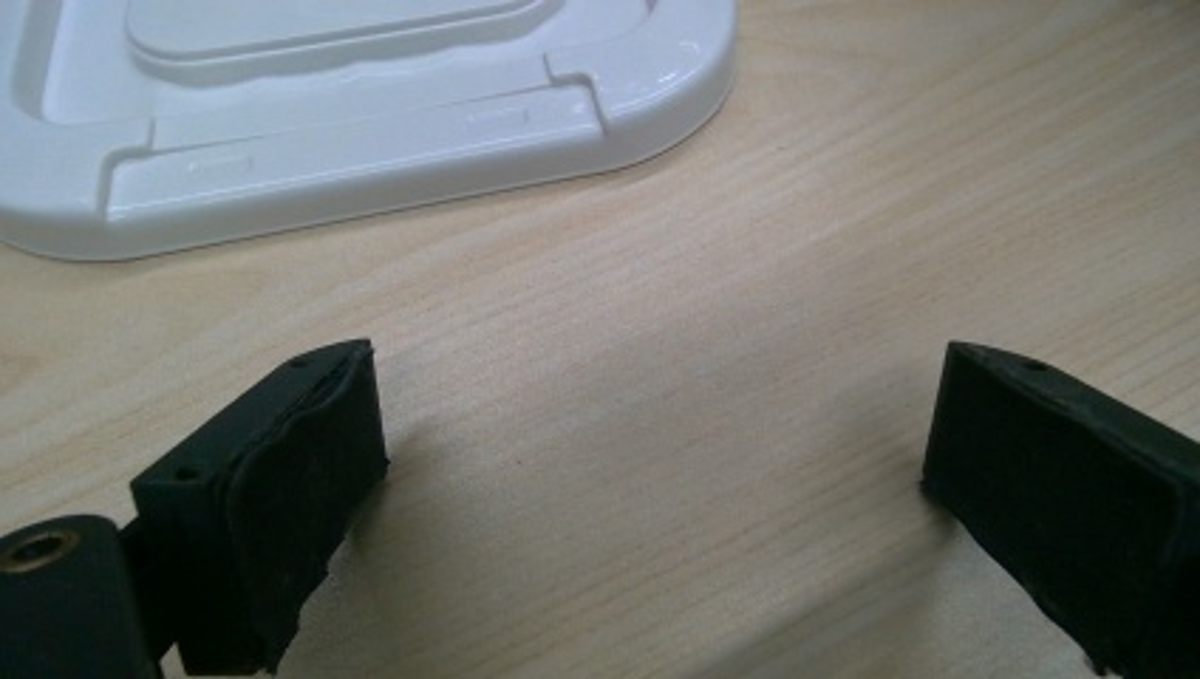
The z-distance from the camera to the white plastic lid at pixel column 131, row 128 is 0.12 m.
